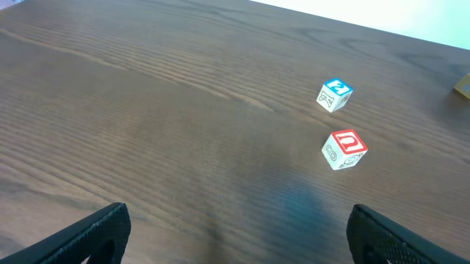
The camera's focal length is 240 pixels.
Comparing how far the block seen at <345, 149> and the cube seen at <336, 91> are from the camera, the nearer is the block.
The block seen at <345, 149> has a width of 4.2 cm.
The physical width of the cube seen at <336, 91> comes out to 4.0 cm.
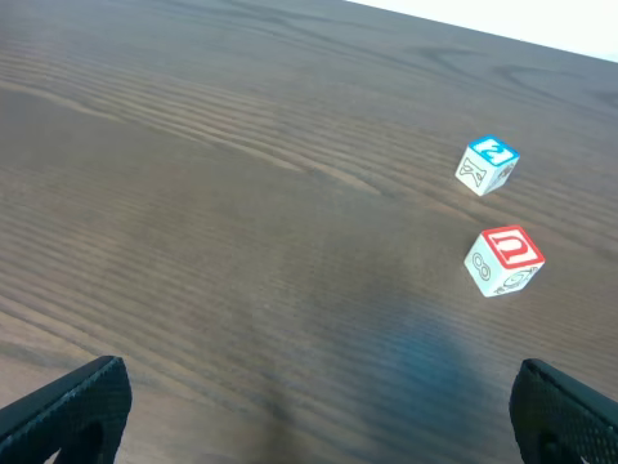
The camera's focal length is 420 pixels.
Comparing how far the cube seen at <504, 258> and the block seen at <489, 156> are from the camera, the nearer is the cube.
